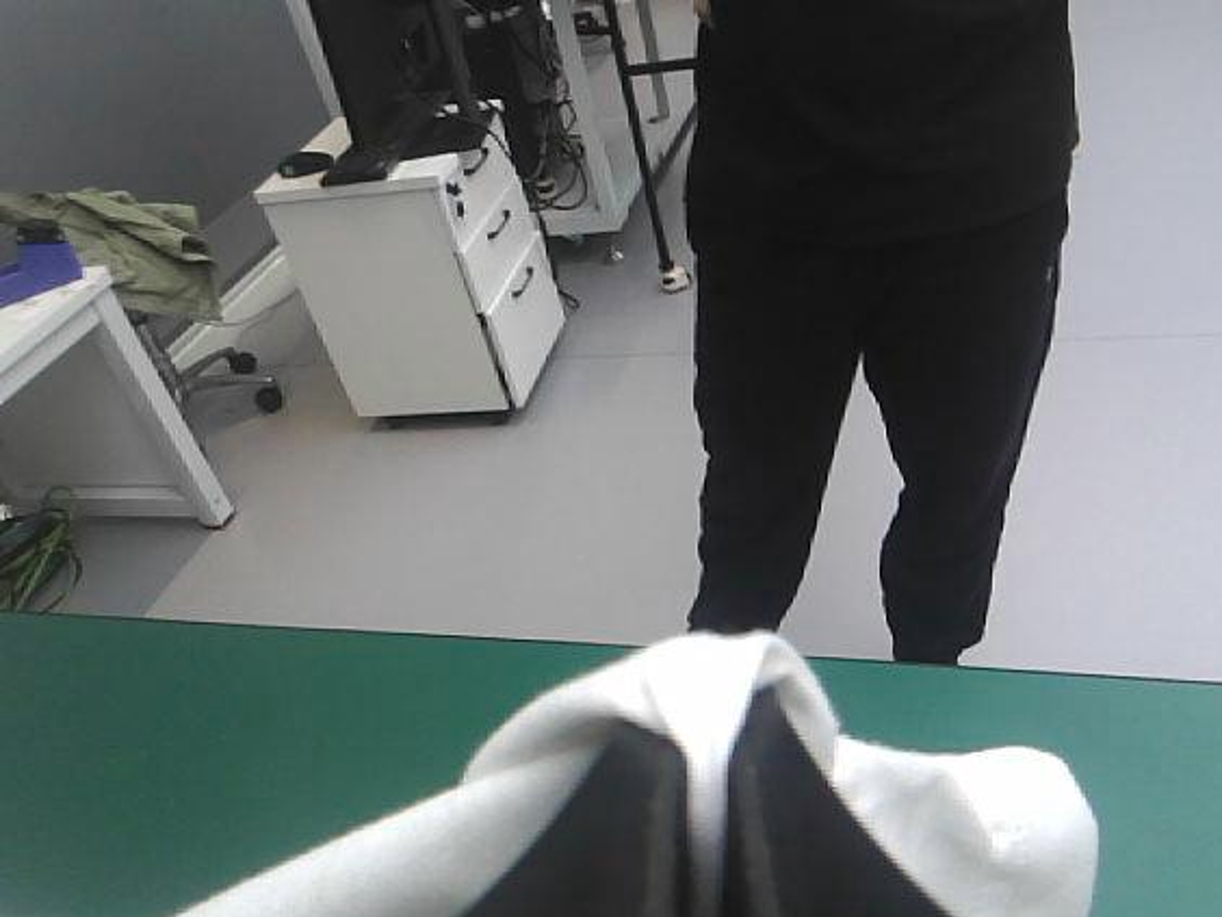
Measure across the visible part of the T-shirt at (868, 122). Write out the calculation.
True span ~ 32.3 cm
Opposite edges: (700, 122), (1075, 122)
Span in pixels = 1075 - 700 = 375 px
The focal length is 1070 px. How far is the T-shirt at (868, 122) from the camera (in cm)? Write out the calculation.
Depth = focal length * true span / span in pixels = 1070 * 32.3 / 375 = 92.2 cm
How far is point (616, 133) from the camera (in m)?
2.997
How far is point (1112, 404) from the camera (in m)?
2.057
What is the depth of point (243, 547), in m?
2.247
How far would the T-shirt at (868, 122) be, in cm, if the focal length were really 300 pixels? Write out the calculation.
Depth = focal length * true span / span in pixels = 300 * 32.3 / 375 = 25.8 cm
